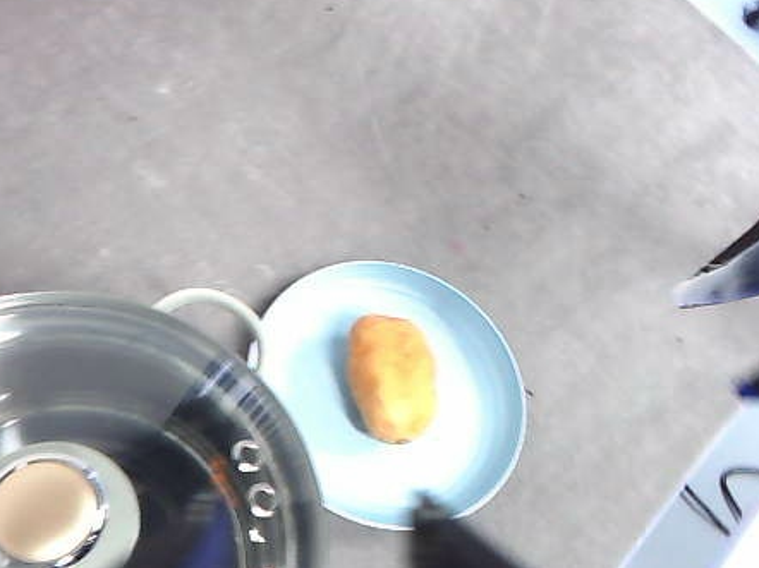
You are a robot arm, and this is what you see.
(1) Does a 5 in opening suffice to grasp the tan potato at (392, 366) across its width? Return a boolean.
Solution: true
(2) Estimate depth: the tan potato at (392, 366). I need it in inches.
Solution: 20.5 in
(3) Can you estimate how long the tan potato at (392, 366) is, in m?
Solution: 0.086 m
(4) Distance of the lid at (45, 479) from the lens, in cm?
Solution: 30.0 cm
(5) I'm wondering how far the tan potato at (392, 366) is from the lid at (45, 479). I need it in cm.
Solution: 27.3 cm
